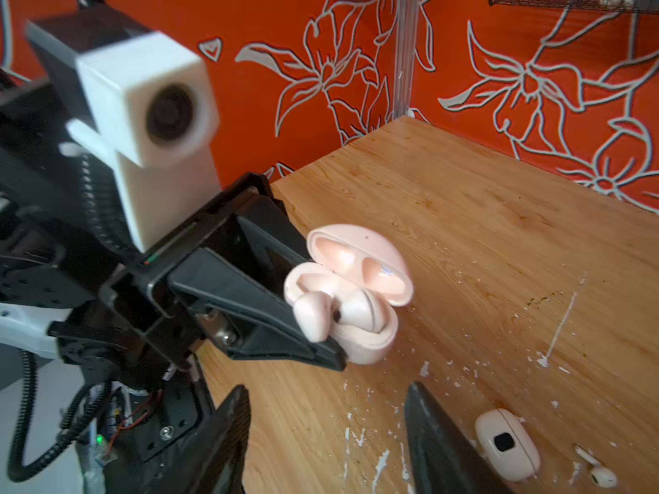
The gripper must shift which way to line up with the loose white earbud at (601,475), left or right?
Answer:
right
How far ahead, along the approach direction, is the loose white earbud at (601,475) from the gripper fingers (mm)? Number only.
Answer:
81
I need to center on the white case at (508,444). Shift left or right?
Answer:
right
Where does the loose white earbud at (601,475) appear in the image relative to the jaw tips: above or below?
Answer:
below
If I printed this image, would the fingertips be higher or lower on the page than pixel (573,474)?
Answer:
higher
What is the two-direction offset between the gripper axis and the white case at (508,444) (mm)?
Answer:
right 172 / down 197
